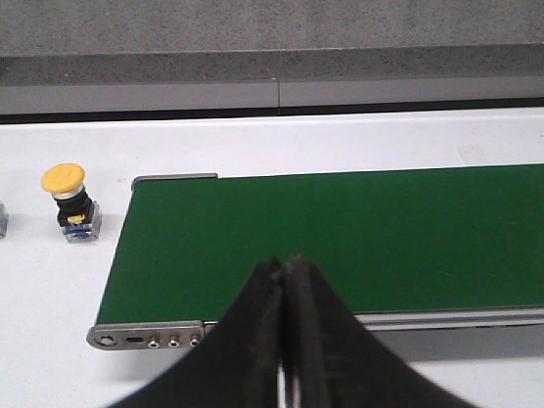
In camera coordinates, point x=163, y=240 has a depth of 40cm.
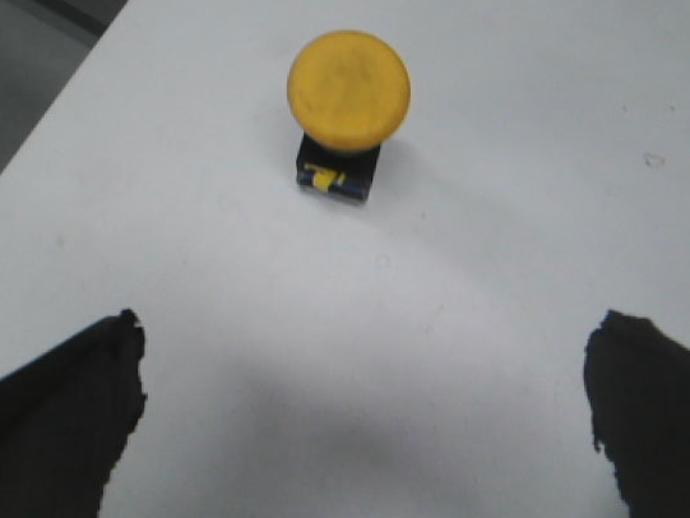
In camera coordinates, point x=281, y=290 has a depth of 25cm.
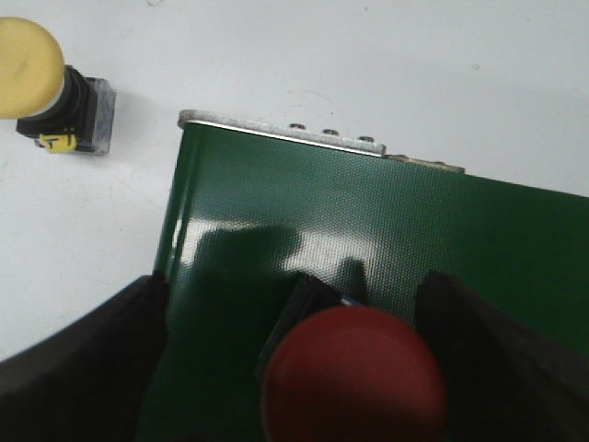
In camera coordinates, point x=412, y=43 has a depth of 26cm.
